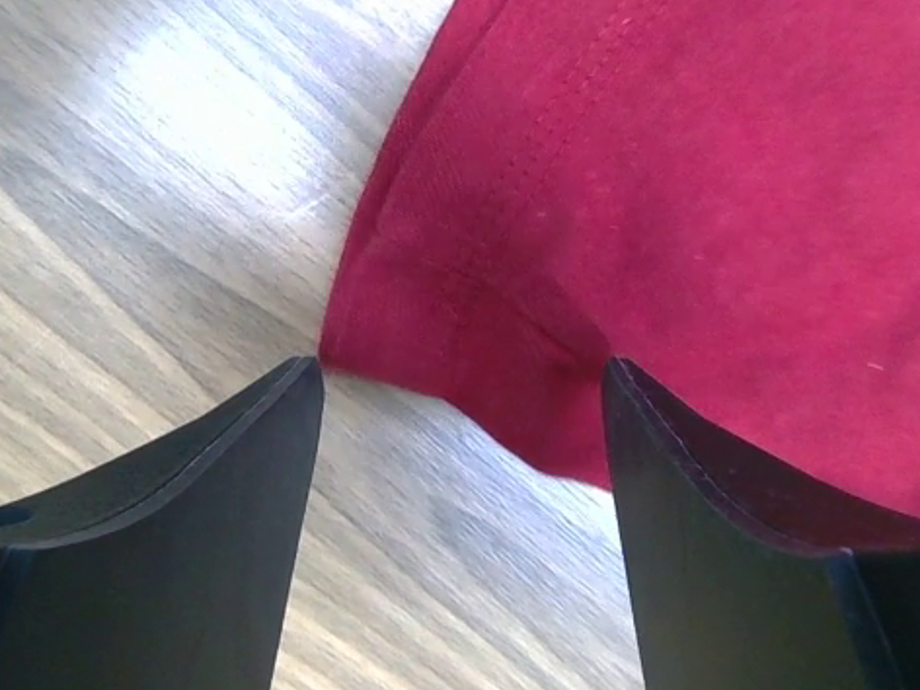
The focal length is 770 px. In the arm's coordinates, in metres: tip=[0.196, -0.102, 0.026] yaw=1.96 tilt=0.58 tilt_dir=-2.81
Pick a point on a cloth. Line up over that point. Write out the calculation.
Cloth: at (751, 127)
Spot straight below the gripper: (458, 351)
Offset right in the image ≈ 0.058 m
Offset up in the image ≈ 0.046 m
Image right, in the arm's axes = (cos(yaw), sin(yaw)) = (cos(1.96), sin(1.96)) = (-0.379, 0.925)
Image up, in the arm's axes = (-sin(yaw), cos(yaw)) = (-0.925, -0.379)
Move = offset right × image right + offset up × image up = 0.058 × (-0.379, 0.925) + 0.046 × (-0.925, -0.379) = (-0.065, 0.036) m
Goal = tip + move = (0.196, -0.102) + (-0.065, 0.036) = (0.131, -0.066) m
Length of the move = √((-0.065)² + 0.036²) = 0.074 m
Lined up already (within 0.02 m)? 0.074 ≥ 0.02, so no
